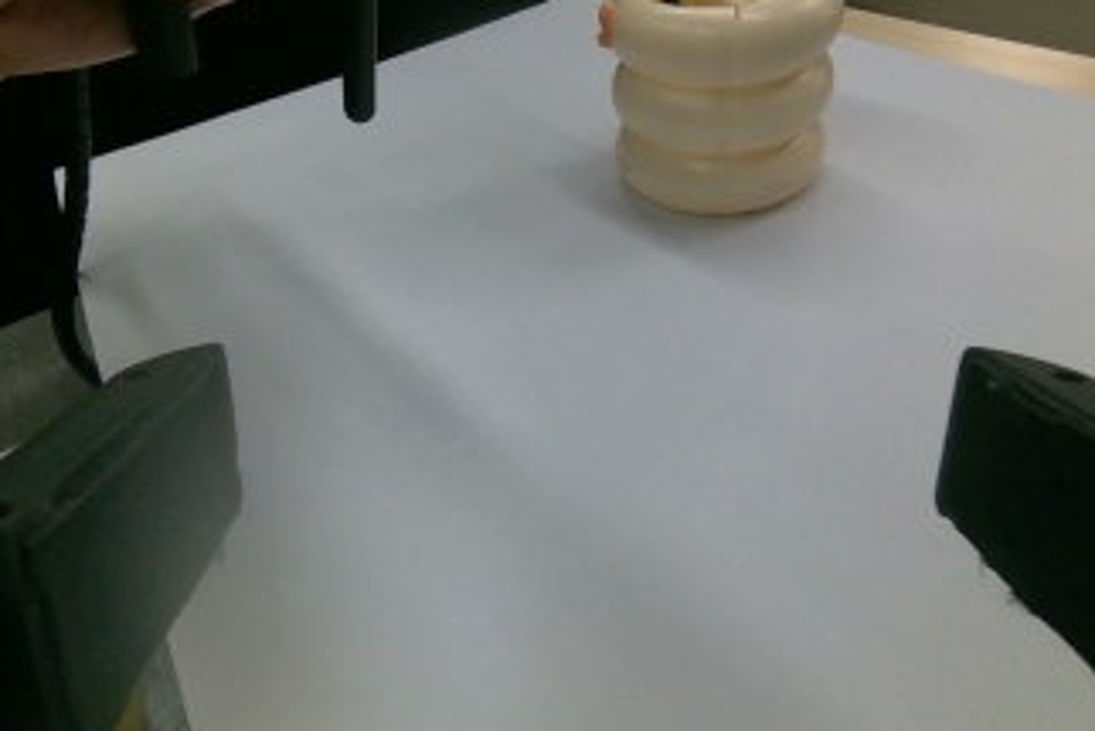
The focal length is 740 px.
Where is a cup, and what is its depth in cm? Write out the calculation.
Pixel: (722, 79)
Edges: (613, 81), (831, 81)
Apparent size = 831 - 613 = 218 px
Physical size ≈ 9.6 cm
Distance from the camera = focal length * physical size / apparent size = 740 * 9.6 / 218 = 32.6 cm
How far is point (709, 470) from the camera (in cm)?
24.5
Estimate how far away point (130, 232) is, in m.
0.438
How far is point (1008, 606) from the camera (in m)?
0.196
